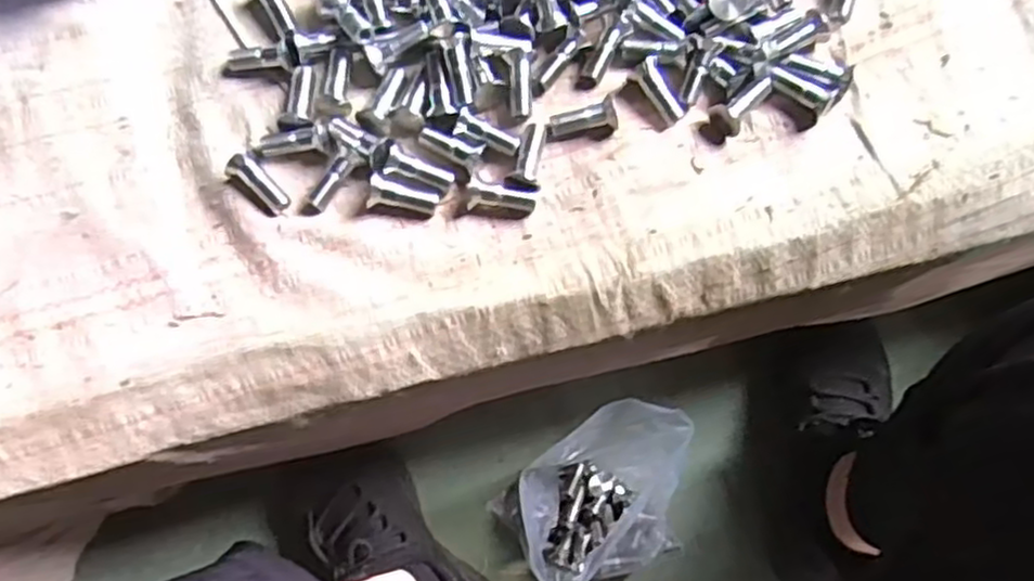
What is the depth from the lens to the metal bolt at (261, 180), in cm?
40.0
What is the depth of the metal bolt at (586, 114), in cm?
40.7
